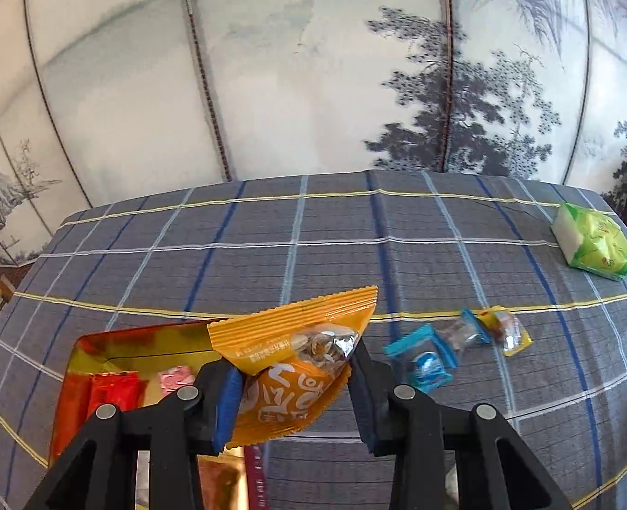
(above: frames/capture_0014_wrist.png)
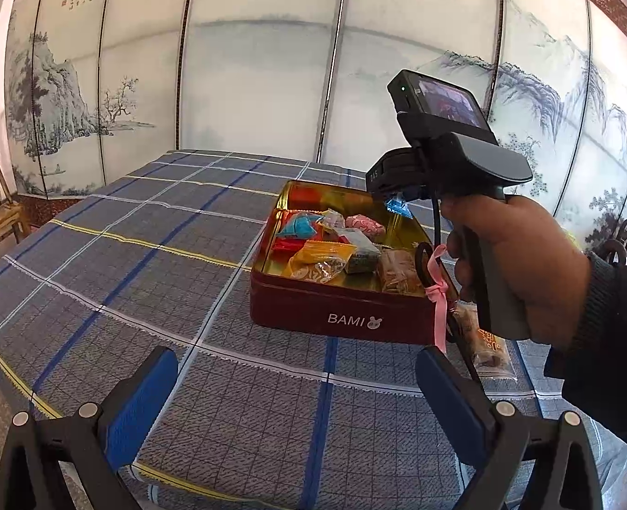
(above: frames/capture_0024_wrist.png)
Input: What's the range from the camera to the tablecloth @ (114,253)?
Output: approx. 272 mm
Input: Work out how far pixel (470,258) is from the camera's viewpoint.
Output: approx. 176 mm
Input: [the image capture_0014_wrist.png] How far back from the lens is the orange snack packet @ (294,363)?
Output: approx. 89 mm
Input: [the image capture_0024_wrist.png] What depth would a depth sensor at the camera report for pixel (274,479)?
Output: approx. 123 mm
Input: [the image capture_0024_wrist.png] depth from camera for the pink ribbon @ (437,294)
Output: approx. 168 mm
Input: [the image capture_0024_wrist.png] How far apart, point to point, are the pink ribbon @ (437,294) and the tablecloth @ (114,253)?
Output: approx. 329 mm
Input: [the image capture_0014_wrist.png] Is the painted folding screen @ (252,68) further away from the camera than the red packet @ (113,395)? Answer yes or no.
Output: yes
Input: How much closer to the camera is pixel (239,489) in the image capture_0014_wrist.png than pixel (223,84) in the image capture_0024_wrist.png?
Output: 604 mm
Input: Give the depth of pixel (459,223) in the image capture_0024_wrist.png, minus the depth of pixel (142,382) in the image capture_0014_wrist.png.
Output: -37 mm
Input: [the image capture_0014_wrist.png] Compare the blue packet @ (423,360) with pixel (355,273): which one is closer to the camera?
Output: the blue packet @ (423,360)
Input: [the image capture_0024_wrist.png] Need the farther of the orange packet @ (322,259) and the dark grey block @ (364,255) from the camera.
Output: the dark grey block
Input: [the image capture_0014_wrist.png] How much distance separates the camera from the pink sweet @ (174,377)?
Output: approx. 196 mm
